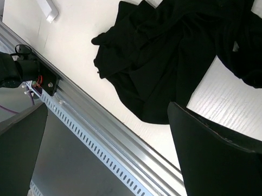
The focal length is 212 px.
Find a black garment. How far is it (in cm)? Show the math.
Pixel: (178, 47)
Opposite edges: (107, 79), (255, 14)
Apparent span = sqrt((255 - 107)**2 + (79 - 14)**2) = 162 px
Real span ~ 28.0 cm
Depth = focal length * real span / apparent span = 212 * 28.0 / 162 = 36.6 cm
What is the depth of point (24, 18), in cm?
64.6
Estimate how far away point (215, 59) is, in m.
0.33
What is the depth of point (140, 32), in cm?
33.6
